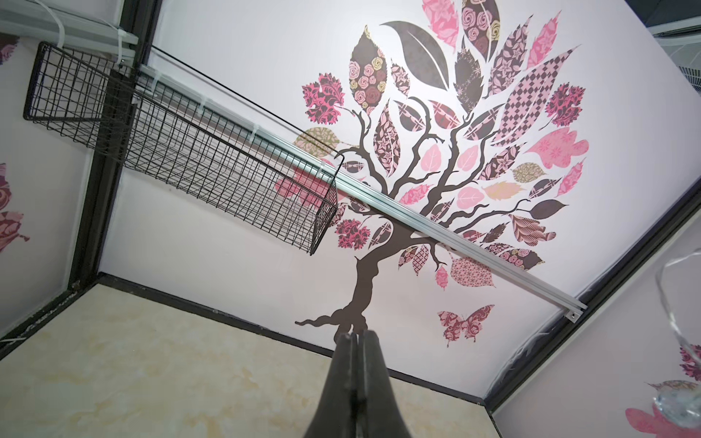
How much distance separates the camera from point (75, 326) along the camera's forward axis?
1.410ft

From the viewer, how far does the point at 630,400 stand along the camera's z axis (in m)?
0.596

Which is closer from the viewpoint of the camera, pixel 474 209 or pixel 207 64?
pixel 207 64

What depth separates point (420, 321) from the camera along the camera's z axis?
727 millimetres

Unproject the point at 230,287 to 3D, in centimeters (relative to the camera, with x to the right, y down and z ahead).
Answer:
(-29.7, 17.5, 59.2)

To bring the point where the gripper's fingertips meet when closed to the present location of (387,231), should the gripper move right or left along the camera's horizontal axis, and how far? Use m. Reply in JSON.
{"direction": "right", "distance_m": 0.084}

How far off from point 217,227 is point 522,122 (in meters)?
0.693

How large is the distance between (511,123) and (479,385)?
2.673 feet

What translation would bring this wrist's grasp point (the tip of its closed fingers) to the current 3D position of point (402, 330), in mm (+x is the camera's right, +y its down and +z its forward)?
(147, 283, 633)

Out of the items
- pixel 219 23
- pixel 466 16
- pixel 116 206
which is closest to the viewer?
pixel 219 23

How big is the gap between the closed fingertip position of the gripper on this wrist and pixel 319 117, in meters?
0.442

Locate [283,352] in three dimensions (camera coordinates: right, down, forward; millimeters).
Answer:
(-168, 323, 595)

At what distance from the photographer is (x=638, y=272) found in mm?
674

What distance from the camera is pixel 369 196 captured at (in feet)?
1.695

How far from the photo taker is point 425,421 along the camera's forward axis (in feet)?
2.104

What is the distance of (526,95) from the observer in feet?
1.646

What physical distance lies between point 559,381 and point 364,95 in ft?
3.096

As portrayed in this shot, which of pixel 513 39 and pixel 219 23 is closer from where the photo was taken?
pixel 219 23

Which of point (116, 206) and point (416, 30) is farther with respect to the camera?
point (116, 206)

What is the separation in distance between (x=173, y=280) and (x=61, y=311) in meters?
0.167

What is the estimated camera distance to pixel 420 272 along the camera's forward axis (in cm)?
66.3

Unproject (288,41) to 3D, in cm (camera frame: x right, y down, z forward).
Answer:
(-11.1, -27.1, 42.0)

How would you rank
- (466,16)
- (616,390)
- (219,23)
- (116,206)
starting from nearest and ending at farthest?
(219,23), (466,16), (116,206), (616,390)

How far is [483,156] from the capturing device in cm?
54.5

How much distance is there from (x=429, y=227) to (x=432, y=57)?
0.325 metres

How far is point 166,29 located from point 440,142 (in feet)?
1.703

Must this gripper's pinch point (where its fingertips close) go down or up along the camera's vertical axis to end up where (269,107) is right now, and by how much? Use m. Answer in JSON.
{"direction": "up", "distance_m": 0.229}
